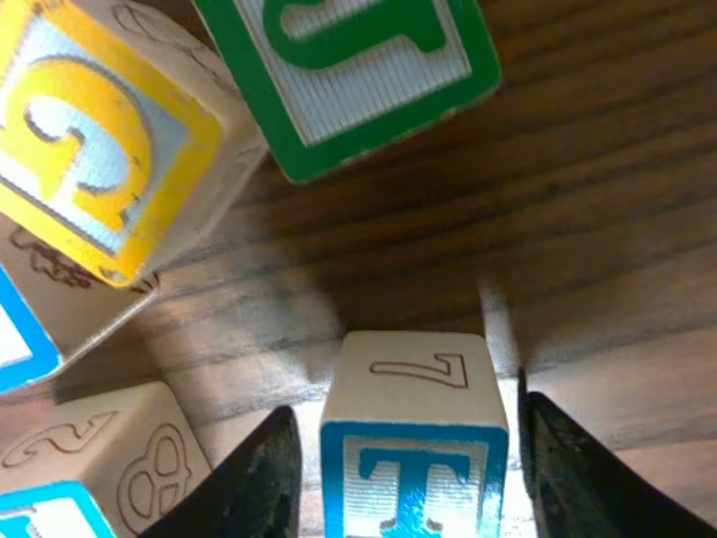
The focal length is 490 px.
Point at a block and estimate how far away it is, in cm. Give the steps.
Location: (414, 432)
Opposite edges: (321, 434), (507, 434)
Size in the image = 507 - 321 = 186 px
Real size ≈ 2.9 cm
Depth = focal length · real size / size in the image = 490 · 2.9 / 186 = 7.6 cm
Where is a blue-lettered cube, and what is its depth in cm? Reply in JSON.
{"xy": [23, 311], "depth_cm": 7.1}
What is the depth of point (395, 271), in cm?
9.9
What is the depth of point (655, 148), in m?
0.089
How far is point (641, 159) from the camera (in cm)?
9.0
